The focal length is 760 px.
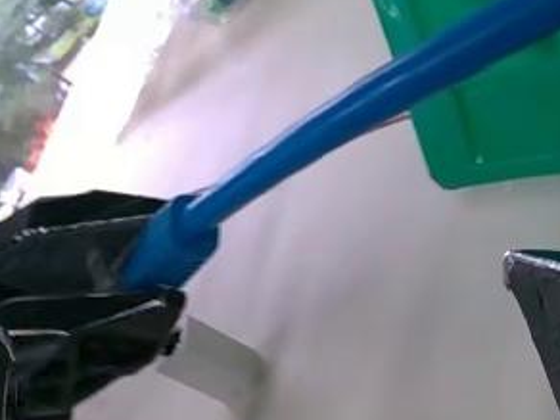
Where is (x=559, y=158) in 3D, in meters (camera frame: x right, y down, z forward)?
(0.067, -0.012, 0.193)

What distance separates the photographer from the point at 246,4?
52.0cm

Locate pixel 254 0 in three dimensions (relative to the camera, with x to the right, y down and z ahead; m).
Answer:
(-0.018, -0.137, 0.514)

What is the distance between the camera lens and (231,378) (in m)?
0.265

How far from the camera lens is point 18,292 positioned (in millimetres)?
179

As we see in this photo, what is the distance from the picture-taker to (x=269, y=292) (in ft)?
0.933

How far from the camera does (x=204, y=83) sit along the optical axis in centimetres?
50.1

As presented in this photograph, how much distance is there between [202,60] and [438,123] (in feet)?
1.125

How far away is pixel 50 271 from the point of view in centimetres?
17.6

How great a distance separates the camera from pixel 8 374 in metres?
0.096

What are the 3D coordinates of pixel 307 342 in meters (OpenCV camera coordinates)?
(0.009, 0.045, 0.254)

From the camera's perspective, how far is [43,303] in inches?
5.99

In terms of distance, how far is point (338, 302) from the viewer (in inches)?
9.99
